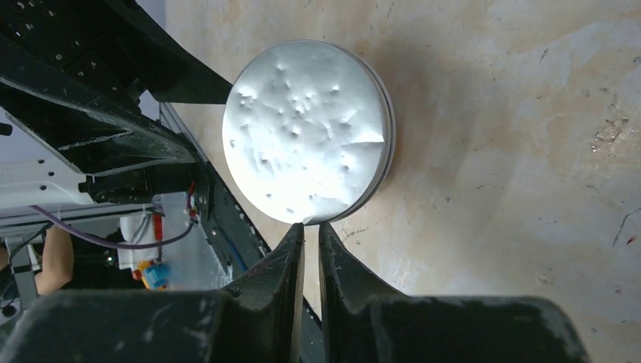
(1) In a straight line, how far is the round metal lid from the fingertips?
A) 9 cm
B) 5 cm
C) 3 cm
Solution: B)
